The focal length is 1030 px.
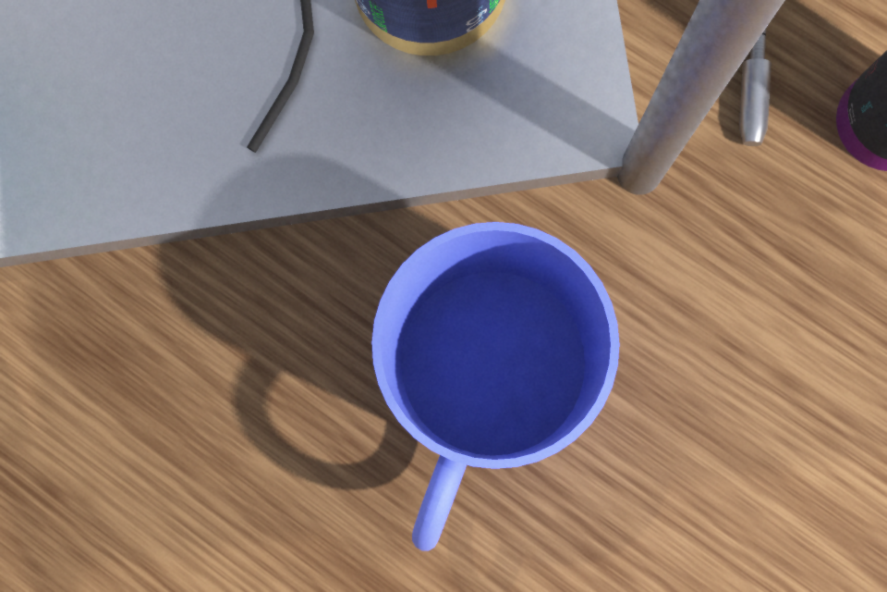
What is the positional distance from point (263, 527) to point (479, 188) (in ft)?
0.571

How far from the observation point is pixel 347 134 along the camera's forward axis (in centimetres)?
44.9

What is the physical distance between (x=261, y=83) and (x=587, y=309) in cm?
17.8

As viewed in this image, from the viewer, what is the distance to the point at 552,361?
0.446m

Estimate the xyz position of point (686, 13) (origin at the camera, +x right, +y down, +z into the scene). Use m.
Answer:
(0.111, -0.129, 0.469)

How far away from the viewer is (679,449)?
442 mm

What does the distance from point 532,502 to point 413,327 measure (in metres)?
0.091

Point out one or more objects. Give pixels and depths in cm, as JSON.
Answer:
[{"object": "plug", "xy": [755, 95], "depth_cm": 45.0}]

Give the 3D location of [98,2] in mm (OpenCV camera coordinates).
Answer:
(-156, -132, 462)

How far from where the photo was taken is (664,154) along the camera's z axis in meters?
0.393

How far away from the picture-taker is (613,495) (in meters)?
0.441

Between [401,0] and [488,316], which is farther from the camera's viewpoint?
[488,316]

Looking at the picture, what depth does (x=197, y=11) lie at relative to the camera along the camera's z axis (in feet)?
1.509

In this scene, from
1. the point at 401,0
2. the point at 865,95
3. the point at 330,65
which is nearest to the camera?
the point at 401,0

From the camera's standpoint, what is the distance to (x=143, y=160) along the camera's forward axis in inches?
17.77

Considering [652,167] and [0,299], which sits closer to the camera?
[652,167]

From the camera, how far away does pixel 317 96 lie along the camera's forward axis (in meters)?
0.452

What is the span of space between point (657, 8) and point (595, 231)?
10.8 cm
